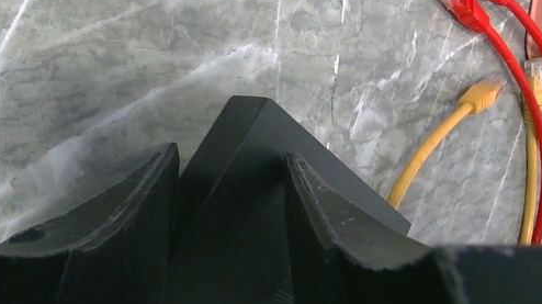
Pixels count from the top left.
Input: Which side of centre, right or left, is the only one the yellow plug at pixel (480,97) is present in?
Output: right
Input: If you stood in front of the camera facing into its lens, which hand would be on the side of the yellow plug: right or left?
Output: left
